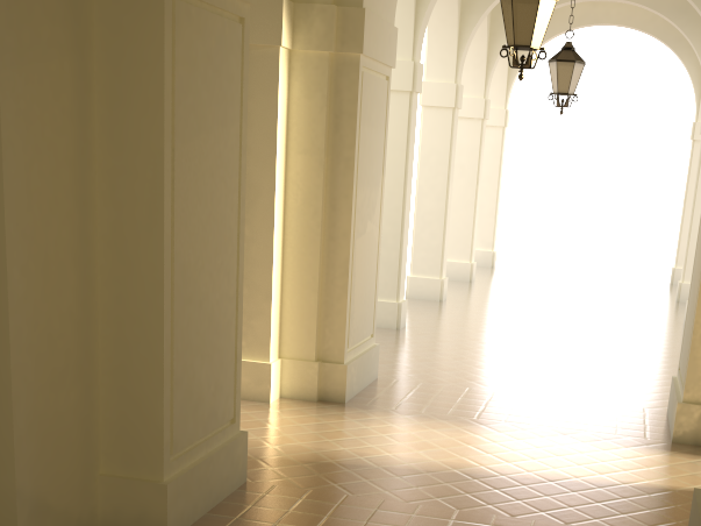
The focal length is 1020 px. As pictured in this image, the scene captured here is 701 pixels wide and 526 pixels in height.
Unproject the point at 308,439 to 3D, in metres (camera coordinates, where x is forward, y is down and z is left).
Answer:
(9.54, 1.65, 0.40)

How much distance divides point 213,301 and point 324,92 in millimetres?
3964

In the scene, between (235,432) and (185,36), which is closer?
(185,36)

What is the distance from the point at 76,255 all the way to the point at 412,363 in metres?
7.60

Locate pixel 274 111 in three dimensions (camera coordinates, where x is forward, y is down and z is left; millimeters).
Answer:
(10641, -1461, 734)

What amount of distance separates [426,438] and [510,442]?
0.84m

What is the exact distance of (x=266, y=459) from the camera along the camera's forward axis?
29.0ft

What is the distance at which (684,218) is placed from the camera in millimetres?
25949

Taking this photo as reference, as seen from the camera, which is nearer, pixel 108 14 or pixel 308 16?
pixel 108 14

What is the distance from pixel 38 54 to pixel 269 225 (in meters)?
4.87

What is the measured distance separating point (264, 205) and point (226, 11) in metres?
3.51

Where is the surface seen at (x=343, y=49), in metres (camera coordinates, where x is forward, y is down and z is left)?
(10.78, -2.08, 0.05)

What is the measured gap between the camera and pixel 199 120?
7.04m

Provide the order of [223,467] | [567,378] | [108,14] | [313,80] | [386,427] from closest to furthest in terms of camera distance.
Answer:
[108,14], [223,467], [386,427], [313,80], [567,378]

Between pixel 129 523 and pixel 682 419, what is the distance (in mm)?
5924

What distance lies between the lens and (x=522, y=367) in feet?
45.1

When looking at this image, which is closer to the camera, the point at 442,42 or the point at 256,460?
the point at 256,460

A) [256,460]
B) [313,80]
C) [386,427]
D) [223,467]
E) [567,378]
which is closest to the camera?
[223,467]

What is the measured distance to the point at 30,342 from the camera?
6.01 meters

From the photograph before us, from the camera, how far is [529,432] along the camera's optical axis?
1026 cm

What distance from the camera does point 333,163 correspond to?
35.9 feet

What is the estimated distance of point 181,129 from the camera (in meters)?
6.78

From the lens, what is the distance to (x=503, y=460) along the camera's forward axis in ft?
30.1
